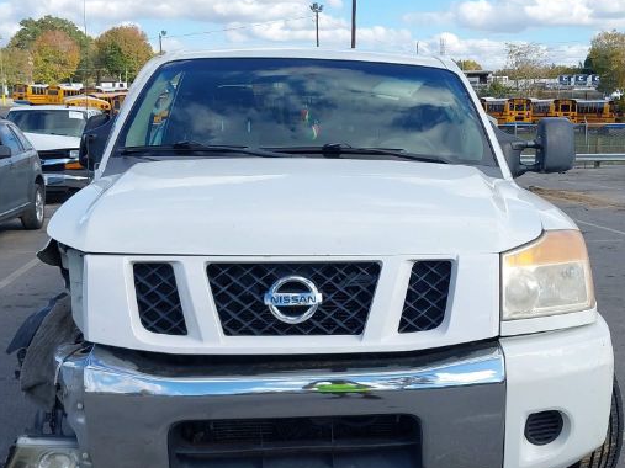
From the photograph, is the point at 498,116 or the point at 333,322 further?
the point at 498,116

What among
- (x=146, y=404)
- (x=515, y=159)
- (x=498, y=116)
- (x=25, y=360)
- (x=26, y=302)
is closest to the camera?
(x=146, y=404)

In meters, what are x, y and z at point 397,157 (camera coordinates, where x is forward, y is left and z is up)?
(4.09, -0.38, 0.34)

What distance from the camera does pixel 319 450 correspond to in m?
2.86

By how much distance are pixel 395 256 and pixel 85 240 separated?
966mm

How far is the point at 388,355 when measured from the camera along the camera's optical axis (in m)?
2.90

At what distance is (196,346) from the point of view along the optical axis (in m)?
2.83

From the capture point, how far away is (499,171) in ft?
13.6

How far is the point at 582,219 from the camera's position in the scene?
14.9 m

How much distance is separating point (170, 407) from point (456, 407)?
854 millimetres

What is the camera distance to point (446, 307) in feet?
9.55

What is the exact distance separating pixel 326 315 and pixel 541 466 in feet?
2.84

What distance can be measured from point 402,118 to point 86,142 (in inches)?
63.8

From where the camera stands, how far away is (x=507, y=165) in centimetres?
433

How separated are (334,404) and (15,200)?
10728 millimetres

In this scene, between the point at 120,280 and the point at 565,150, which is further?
the point at 565,150

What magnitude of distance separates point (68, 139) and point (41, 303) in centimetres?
1044

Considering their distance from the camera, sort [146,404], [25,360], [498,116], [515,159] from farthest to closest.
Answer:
[498,116]
[515,159]
[25,360]
[146,404]

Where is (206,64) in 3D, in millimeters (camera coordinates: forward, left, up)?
(4710, 529, 848)

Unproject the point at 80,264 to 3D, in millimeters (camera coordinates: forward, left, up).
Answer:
(2983, 733, -97)

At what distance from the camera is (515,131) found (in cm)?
3638

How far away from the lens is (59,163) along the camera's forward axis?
17.2 metres

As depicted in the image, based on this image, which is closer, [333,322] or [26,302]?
[333,322]
